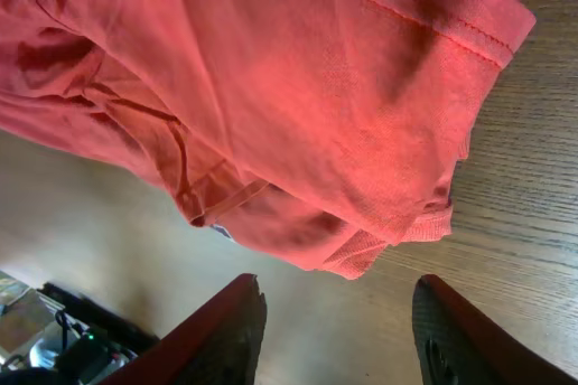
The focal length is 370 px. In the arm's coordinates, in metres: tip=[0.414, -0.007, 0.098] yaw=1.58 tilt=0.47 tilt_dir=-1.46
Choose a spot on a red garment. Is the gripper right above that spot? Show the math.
Red garment: pixel (287, 108)
Going straight down, the gripper lands at: (413, 217)
Error right in the image ≈ -0.049 m
Error up in the image ≈ 0.041 m
Image right, in the arm's axes = (cos(yaw), sin(yaw)) = (cos(1.58), sin(1.58)) = (-0.009, 1.000)
Image up, in the arm's axes = (-sin(yaw), cos(yaw)) = (-1.000, -0.009)
Move = error right × image right + error up × image up = -0.049 × (-0.009, 1.000) + 0.041 × (-1.000, -0.009) = (-0.041, -0.049) m
Goal = tip + move = (0.414, -0.007) + (-0.041, -0.049) = (0.373, -0.056) m
Length of the move = √((-0.041)² + (-0.049)²) = 0.064 m
Lined up (within 0.02 m)? 0.064 ≥ 0.02, so no
